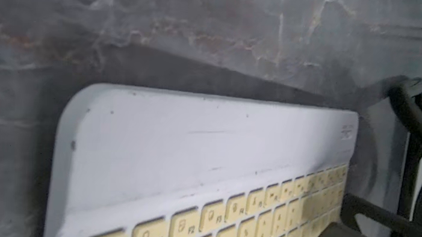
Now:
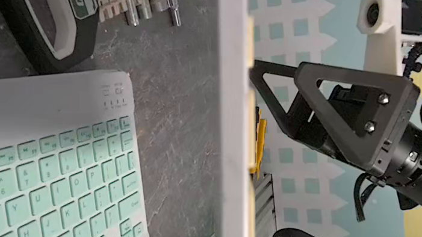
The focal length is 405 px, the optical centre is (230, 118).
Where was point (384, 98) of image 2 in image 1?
moved
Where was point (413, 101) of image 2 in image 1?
moved
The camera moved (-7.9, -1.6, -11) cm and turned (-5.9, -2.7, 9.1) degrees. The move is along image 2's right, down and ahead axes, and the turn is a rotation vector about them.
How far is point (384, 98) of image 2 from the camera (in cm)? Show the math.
Same point in image 1: it moved, so can't triangulate
Depth by eye ≈ 27.2 cm
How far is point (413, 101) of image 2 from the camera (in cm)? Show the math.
Same point in image 1: it moved, so can't triangulate
Depth by eye ≈ 27.5 cm
